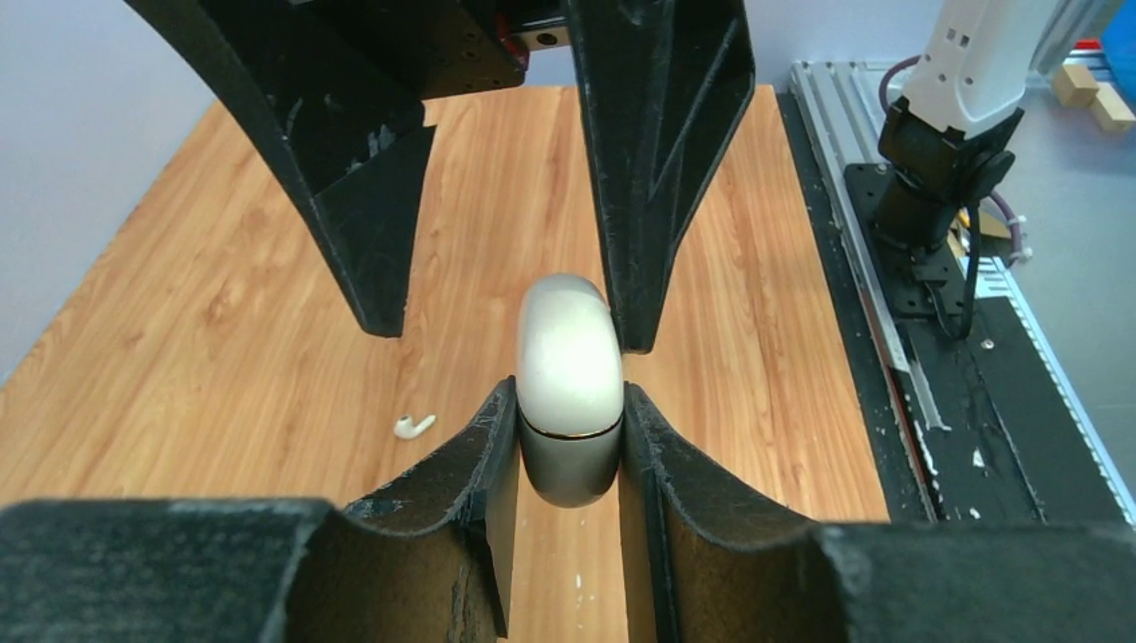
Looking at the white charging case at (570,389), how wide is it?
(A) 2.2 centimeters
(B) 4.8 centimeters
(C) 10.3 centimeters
A
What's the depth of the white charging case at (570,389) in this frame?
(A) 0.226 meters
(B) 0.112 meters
B
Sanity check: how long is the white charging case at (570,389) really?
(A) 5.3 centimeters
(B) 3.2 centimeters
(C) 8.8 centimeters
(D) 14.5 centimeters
A
